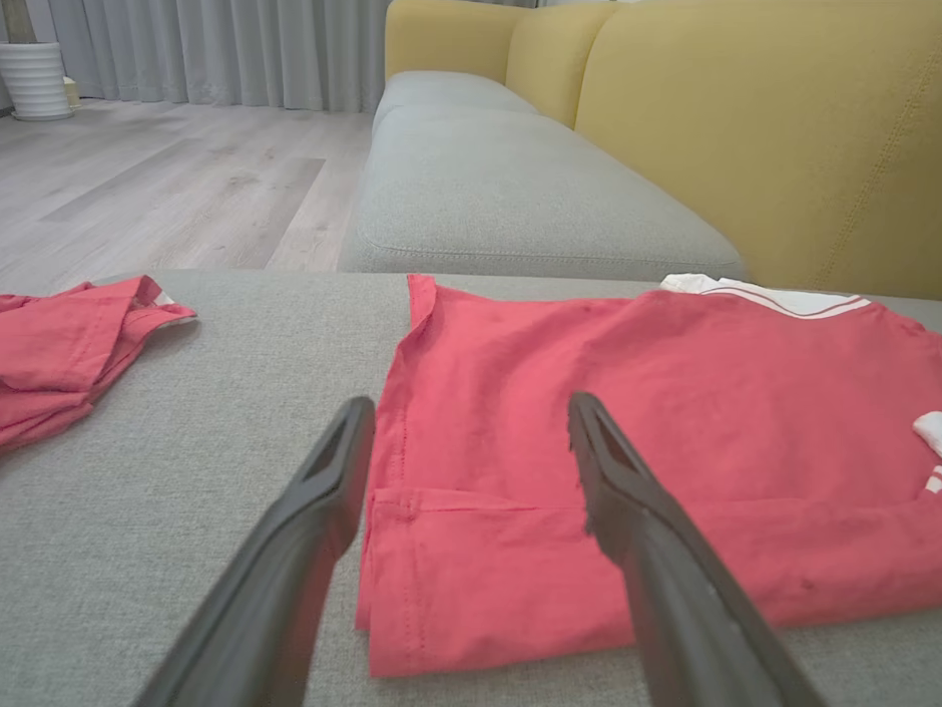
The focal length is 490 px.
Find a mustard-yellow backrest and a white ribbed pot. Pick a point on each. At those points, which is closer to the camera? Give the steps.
Mustard-yellow backrest: at (857, 118), depth ≈ 56.2 cm
White ribbed pot: at (29, 61), depth ≈ 236.2 cm
Compare the depths: 56.2 < 236.2
Answer: mustard-yellow backrest
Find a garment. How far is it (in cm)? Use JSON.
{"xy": [769, 387], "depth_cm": 30.5}
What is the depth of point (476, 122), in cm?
116.2
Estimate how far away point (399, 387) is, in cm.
26.3
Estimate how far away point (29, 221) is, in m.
1.39
